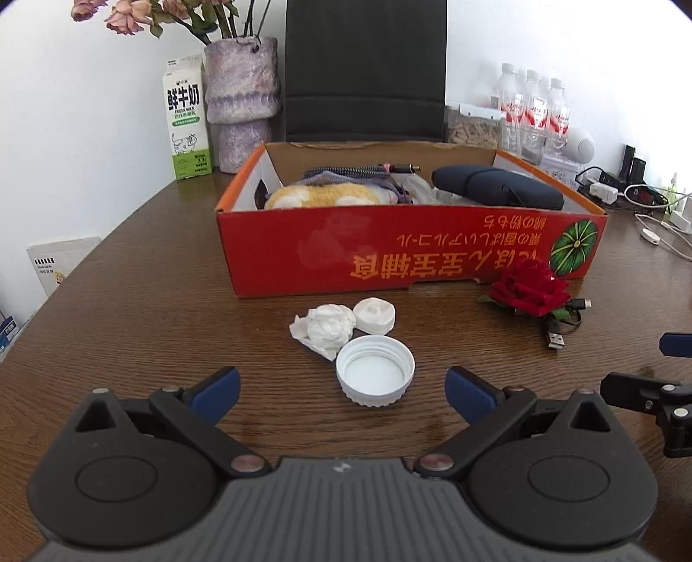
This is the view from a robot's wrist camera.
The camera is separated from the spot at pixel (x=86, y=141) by 53.5 centimetres.
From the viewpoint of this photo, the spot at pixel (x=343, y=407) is 16.1 centimetres away.
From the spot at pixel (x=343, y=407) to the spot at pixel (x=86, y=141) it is 84.2 centimetres.
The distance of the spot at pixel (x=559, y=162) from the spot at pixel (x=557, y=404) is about 56.2 centimetres.
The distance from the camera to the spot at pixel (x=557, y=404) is 8.0 centimetres.
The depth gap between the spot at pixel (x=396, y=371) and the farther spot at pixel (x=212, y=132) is 33.6 centimetres.
